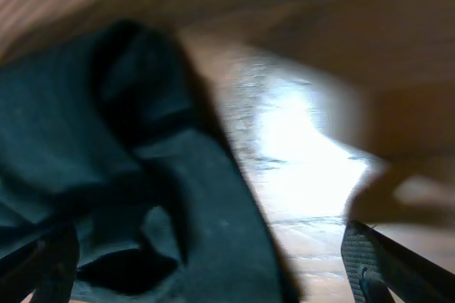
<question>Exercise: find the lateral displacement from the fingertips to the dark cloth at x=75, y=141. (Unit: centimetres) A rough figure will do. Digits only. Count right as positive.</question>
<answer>-5</answer>
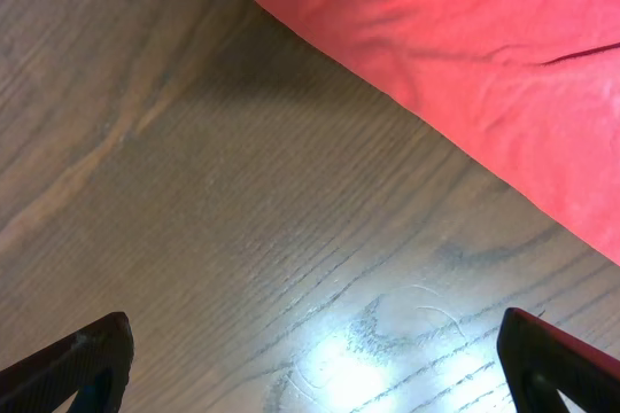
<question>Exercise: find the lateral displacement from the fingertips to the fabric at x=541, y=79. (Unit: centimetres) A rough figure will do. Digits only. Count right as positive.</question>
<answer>13</answer>
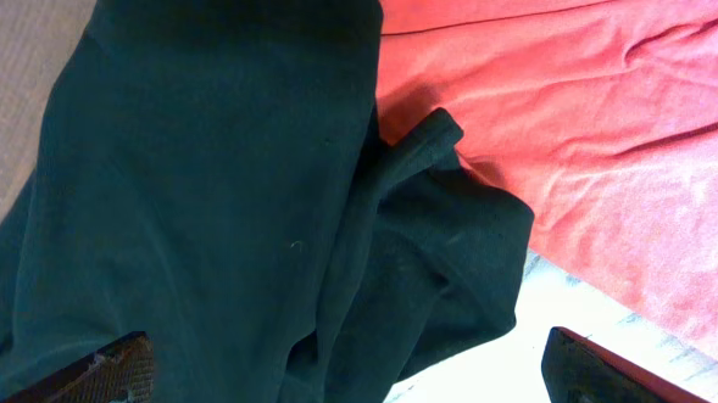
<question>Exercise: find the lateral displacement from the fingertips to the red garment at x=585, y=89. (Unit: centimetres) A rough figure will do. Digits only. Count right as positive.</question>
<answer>12</answer>
